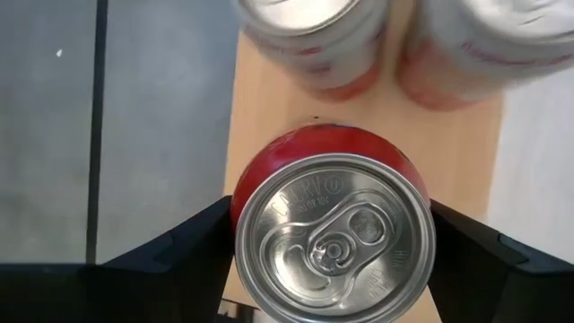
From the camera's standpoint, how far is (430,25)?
0.104 metres

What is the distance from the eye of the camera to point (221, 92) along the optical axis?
0.999m

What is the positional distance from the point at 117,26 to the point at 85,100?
0.317 metres

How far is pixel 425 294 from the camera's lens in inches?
8.44

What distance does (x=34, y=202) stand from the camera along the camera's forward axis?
48.16 inches

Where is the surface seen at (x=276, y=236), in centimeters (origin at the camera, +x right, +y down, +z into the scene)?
(-0.4, 2.1, 8.4)

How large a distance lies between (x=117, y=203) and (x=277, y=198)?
1.238 m

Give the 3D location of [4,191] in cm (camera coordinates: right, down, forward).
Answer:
(-126.3, 12.0, 127.2)

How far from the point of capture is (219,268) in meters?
0.087

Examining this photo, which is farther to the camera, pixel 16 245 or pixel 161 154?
pixel 16 245

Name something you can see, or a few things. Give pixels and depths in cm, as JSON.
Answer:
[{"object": "red can", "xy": [334, 235], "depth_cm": 8.3}]

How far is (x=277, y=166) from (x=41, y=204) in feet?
5.066

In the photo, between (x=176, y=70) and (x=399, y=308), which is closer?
(x=399, y=308)

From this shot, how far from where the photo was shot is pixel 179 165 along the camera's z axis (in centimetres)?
104.1

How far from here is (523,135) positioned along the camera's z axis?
0.313 meters

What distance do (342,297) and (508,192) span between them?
32.9 centimetres

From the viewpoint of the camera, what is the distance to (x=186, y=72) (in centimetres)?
102.7

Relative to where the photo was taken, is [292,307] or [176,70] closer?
[292,307]
